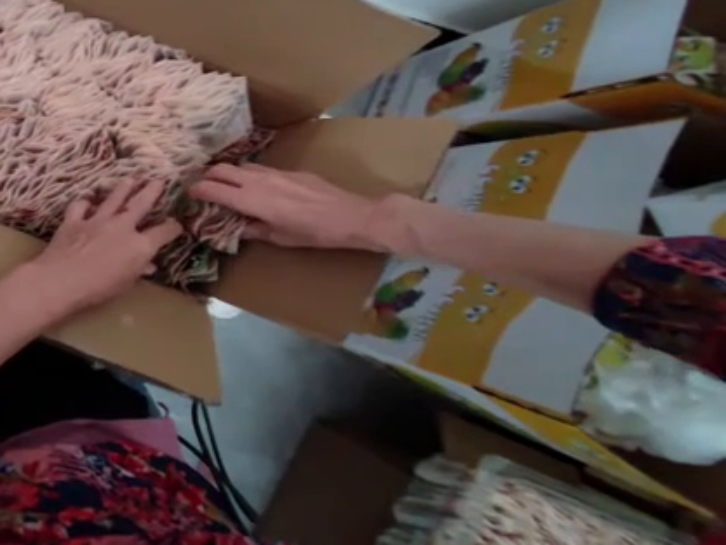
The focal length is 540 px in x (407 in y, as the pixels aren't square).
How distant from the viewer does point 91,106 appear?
1.445 feet

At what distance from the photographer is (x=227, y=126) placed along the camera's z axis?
1.783ft

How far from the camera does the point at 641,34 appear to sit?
0.821 metres

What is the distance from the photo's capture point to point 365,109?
4.017ft

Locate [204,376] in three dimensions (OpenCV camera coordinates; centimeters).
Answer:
(-10.7, 10.7, 44.4)

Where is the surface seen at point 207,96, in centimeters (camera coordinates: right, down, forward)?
(-11.4, -20.6, 49.2)

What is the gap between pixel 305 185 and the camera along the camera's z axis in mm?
446

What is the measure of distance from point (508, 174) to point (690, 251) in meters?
0.603

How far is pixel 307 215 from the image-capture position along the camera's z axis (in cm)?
43.4

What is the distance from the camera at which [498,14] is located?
1.092 m

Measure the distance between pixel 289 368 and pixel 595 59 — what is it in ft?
2.639

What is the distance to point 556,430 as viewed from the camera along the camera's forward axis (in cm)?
86.8

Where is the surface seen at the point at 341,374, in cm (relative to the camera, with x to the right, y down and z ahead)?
(-5.0, 26.5, 131.9)

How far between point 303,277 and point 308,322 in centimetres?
4.3

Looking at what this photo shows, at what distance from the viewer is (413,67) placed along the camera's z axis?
45.43 inches

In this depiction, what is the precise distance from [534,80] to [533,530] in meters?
0.754
